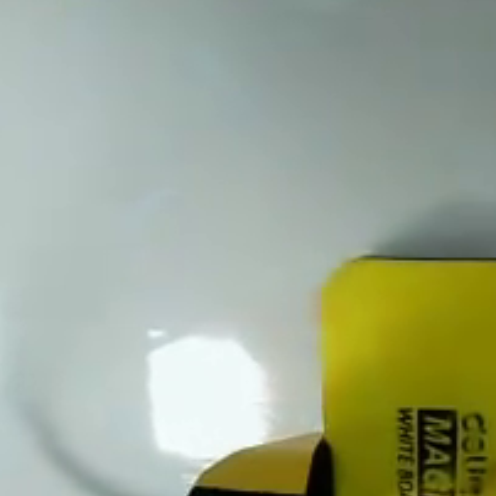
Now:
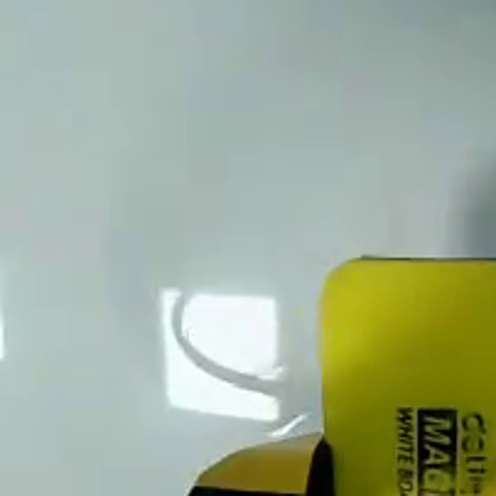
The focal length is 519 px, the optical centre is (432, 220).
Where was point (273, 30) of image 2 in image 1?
[141, 125]
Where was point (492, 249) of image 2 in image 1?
hidden
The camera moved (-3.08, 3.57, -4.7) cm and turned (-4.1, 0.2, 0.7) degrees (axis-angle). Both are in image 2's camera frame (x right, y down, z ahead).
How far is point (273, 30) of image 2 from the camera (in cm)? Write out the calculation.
Match in image 1: (141, 125)
Lens distortion: too large to triangulate
Estimated depth ≈ 18.8 cm
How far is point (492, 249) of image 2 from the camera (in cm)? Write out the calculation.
Match in image 1: hidden, so can't triangulate
Estimated depth ≈ 18.7 cm
